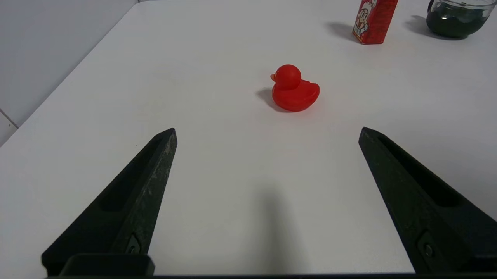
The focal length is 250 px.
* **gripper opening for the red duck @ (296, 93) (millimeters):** 43
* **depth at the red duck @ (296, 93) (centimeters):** 30
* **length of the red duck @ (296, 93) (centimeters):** 6
